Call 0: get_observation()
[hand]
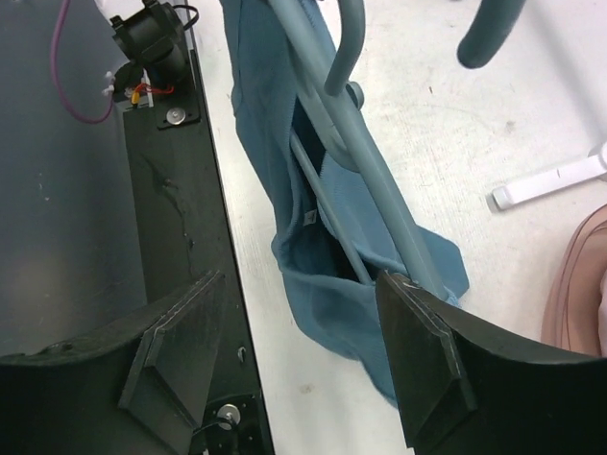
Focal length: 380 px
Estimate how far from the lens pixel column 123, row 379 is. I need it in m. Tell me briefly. It's roughly 0.067 m from the lens.
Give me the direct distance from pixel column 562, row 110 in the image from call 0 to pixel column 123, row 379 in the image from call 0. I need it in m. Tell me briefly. approx 0.682 m
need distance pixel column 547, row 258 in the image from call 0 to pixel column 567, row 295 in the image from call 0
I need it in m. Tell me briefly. 0.089 m
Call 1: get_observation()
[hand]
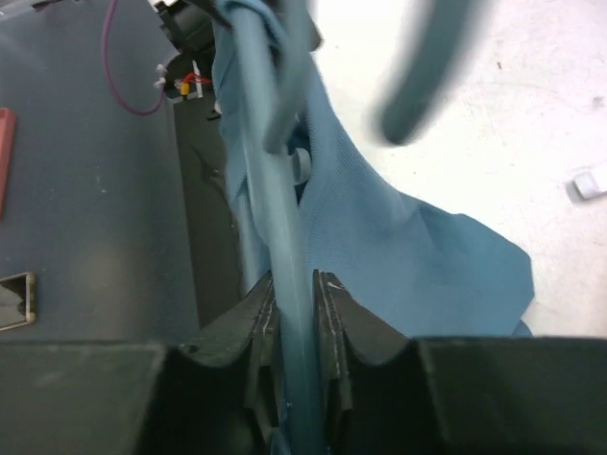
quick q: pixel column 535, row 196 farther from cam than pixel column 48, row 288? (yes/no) no
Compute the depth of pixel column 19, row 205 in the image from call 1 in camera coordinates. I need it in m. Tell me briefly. That's 0.628 m.
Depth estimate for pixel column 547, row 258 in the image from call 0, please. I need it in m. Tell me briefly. About 0.513 m.
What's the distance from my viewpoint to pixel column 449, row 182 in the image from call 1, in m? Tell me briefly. Around 0.496 m.
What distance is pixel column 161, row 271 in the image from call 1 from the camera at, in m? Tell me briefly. Looks like 0.548 m.
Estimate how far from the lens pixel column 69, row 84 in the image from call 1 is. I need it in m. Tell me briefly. It's 0.667 m away.
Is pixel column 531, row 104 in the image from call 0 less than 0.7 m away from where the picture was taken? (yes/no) yes
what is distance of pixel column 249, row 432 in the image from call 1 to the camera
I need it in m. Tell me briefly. Depth: 0.063 m.
